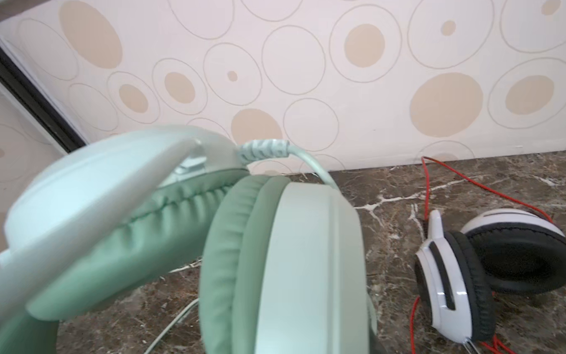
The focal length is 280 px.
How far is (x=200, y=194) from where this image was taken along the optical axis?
0.107 m

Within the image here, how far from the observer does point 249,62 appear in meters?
0.466

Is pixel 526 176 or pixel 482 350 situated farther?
pixel 526 176

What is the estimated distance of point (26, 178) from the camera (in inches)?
24.33

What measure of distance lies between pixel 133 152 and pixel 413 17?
0.394 metres

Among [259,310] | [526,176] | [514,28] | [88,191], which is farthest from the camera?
[526,176]

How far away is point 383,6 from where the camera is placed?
36.3cm

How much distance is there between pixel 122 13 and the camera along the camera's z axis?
46.6cm

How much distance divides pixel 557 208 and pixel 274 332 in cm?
46.7

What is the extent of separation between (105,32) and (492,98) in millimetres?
629

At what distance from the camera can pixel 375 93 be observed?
443 mm

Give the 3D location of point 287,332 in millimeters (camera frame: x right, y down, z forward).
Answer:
(1, 32, 62)

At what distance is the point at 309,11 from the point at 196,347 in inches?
17.94

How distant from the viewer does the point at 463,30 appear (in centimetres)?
35.5

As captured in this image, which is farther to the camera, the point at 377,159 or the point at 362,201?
the point at 377,159

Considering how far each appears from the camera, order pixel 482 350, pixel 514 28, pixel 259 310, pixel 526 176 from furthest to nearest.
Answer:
1. pixel 526 176
2. pixel 514 28
3. pixel 482 350
4. pixel 259 310

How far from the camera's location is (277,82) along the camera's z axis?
18.78 inches

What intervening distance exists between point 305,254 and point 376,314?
318 mm

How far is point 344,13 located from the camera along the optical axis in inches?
15.00

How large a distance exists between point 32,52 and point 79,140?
0.183m

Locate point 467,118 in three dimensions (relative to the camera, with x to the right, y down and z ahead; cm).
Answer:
(29.7, -8.7, 42.6)

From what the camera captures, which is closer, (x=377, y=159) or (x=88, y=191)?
(x=88, y=191)

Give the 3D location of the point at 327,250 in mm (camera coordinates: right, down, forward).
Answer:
(12, 18, 72)
